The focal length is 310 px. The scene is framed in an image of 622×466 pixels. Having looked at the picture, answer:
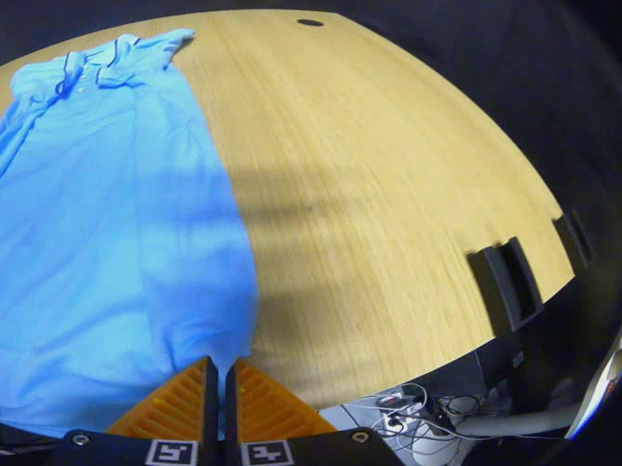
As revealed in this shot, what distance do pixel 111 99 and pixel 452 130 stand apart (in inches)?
15.09

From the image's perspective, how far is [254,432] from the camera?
0.078 metres

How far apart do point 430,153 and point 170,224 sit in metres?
0.249

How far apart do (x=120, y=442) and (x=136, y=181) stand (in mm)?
184

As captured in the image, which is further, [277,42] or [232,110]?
[277,42]

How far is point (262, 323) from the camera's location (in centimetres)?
16.1

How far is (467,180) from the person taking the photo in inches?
10.60

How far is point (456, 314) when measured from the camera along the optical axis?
193 millimetres

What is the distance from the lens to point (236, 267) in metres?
0.168

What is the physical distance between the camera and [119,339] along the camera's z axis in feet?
0.414

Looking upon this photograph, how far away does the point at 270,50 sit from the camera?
0.345m

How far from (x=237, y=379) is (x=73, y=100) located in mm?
351

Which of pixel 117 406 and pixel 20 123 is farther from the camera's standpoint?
pixel 20 123

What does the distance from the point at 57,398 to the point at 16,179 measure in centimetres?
20.9

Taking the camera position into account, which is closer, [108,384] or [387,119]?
[108,384]

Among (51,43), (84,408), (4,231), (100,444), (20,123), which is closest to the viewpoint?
(100,444)

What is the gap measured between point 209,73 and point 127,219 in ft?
0.769

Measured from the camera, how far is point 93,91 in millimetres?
237

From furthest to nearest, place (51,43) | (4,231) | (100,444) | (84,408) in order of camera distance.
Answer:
(51,43) → (4,231) → (84,408) → (100,444)

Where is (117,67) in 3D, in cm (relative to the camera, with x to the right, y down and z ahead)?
(-21.5, -23.7, 25.6)

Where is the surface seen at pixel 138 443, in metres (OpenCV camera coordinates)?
(-0.041, 0.069, 0.054)

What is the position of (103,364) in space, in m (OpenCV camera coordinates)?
(-0.103, 0.082, 0.116)

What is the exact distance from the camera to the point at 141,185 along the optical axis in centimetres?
17.9
